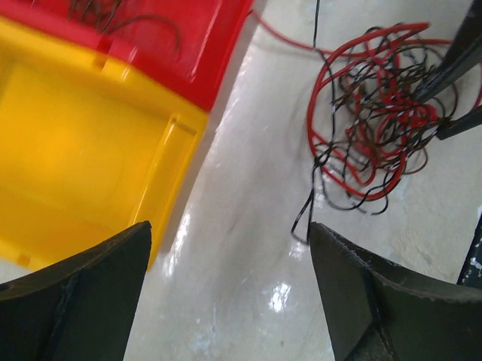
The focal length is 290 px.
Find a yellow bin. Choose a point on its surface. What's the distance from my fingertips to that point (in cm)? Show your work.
Where the fingertips would meet: at (229, 231), depth ≈ 14.8 cm
Yellow bin: at (99, 142), depth ≈ 23.1 cm
Ahead = object depth − fingertip depth = 23.1 − 14.8 = 8.3 cm
Right of the fingertips ≈ -10.8 cm
Down from the fingertips ≈ -5.6 cm
Total distance = √(ahead² + right² + down²) = √(8.3² + (-10.8)² + (-5.6)²) = 14.7 cm
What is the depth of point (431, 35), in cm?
23.4
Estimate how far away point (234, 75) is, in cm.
23.4
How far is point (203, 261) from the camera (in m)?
0.23
